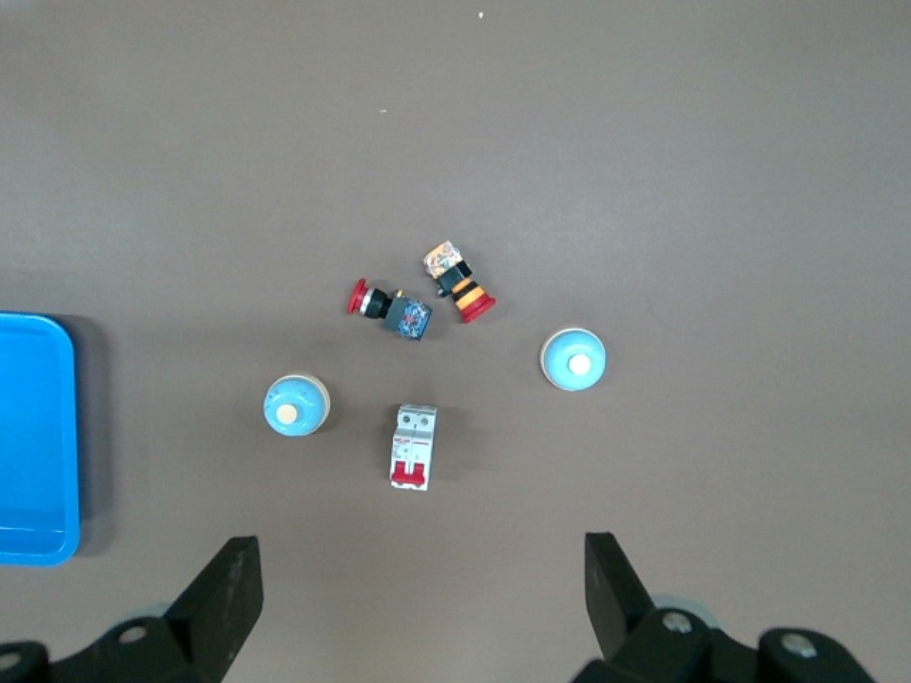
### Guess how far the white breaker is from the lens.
about 511 millimeters

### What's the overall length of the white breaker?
about 79 millimeters

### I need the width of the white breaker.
about 36 millimeters

